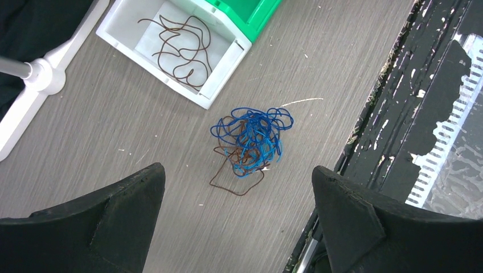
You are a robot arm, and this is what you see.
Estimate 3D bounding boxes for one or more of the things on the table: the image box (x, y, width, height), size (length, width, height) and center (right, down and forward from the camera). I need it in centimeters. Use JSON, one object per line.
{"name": "blue string", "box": [210, 107, 84, 70], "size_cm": [12.1, 10.1, 4.4], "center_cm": [2.1, -0.4, 37.5]}

